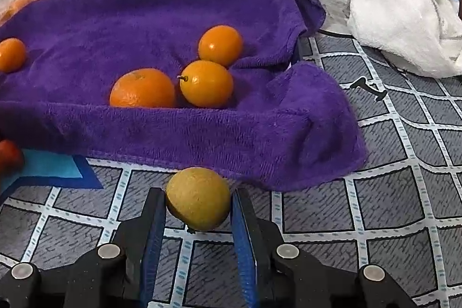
Query: Which of the image's two halves, left or right, should you print if you want the small red fruit at column 8, row 155 in the print?
A) right B) left
Result: B)
Query: Of the yellow-green fruit at column 198, row 201 and the small red fruit at column 8, row 155, how many sit further right in the photo than the small red fruit at column 8, row 155: one or none?
A) none B) one
Result: B)
Query: Splitting the image down the middle, would the left piece hold less or more of the white cloth at column 410, row 2 than the right piece?
A) more B) less
Result: B)
